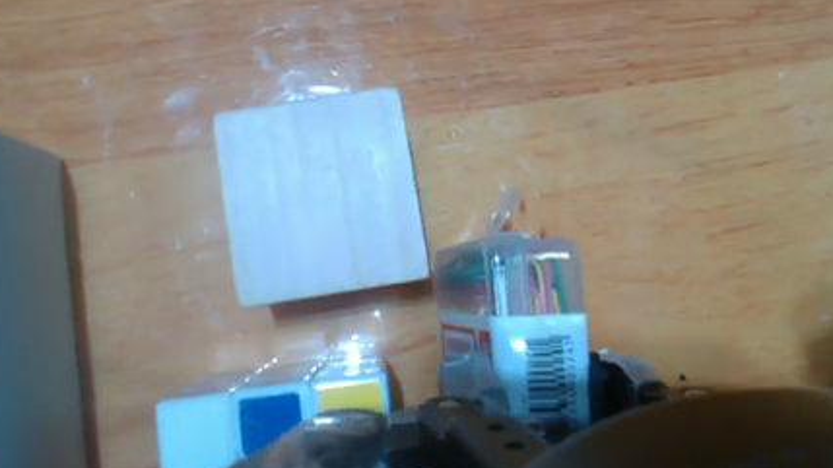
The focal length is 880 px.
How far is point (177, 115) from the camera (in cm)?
27.2
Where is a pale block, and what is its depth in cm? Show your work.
Position in the image: (317, 166)
Endpoints: (305, 102), (334, 292)
Size in pixels = √((334 − 305)² + (292 − 102)²) = 192 px
Real size ≈ 4.8 cm
Depth = focal length × real size / size in pixels = 880 × 4.8 / 192 = 22.0 cm
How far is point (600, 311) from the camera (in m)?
0.268
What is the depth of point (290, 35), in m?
0.276
